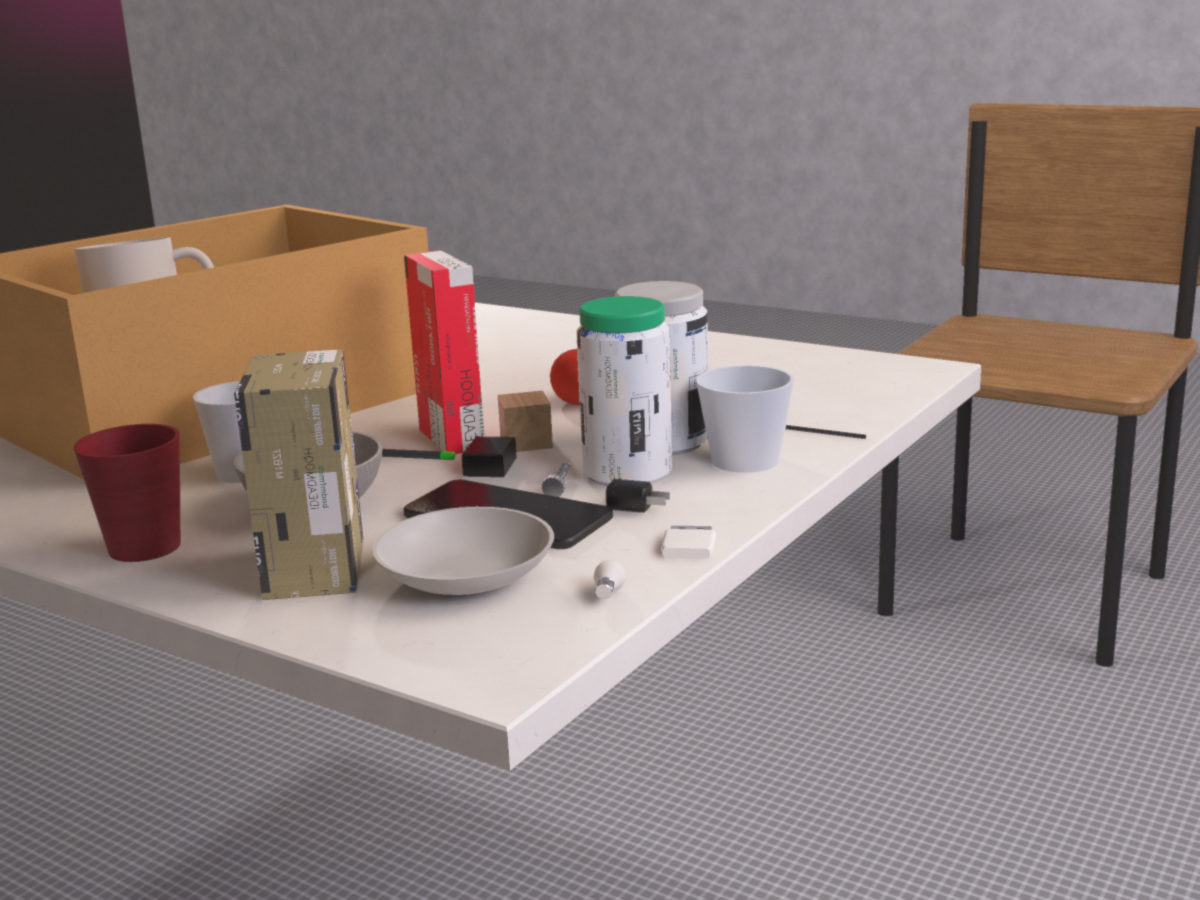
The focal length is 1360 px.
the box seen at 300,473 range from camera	3.1 feet
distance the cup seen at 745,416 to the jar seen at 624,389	0.4 feet
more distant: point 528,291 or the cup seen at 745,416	point 528,291
